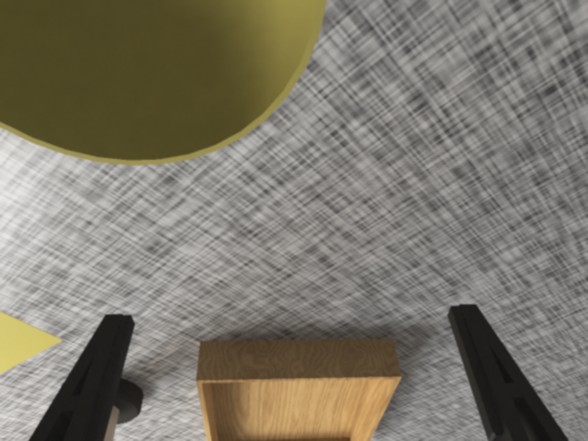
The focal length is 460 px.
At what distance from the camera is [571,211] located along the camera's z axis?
1.157 ft

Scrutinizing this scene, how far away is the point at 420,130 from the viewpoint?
0.960ft

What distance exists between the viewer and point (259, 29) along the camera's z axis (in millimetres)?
214

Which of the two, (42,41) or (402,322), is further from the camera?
(402,322)

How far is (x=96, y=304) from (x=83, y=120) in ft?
0.762

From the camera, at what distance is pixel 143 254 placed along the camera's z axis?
14.24 inches

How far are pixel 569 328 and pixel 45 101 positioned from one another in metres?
0.508

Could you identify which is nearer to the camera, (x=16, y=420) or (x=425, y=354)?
(x=425, y=354)

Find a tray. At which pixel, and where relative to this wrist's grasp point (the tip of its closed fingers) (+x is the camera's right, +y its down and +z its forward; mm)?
(295, 400), offset (2, 195, 444)

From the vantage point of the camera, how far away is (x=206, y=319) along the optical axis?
0.431m

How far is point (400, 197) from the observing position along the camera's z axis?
0.333m

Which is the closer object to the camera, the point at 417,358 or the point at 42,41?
the point at 42,41

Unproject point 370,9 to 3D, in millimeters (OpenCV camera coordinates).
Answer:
(40, -109, 238)

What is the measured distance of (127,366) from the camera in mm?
485

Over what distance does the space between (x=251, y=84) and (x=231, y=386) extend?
1.317ft

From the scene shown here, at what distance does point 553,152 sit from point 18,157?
35.0 cm

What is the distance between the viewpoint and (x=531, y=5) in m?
0.240

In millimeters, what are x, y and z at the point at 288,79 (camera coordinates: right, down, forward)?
(-2, -59, 192)
